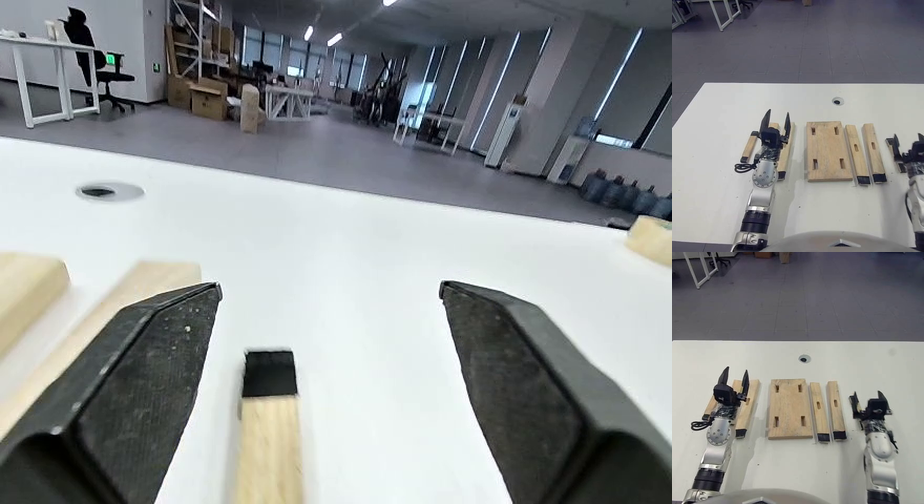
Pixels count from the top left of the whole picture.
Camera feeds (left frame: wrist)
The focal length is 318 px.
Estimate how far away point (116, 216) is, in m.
0.28
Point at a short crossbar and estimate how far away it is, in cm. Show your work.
Pixel: (267, 443)
Opposite edges: (239, 427), (299, 427)
Apparent size = 299 - 239 = 60 px
Actual size ≈ 2.5 cm
Distance from the camera = focal length · actual size / apparent size = 318 · 2.5 / 60 = 13.2 cm
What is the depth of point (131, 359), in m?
0.06
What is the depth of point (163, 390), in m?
0.07
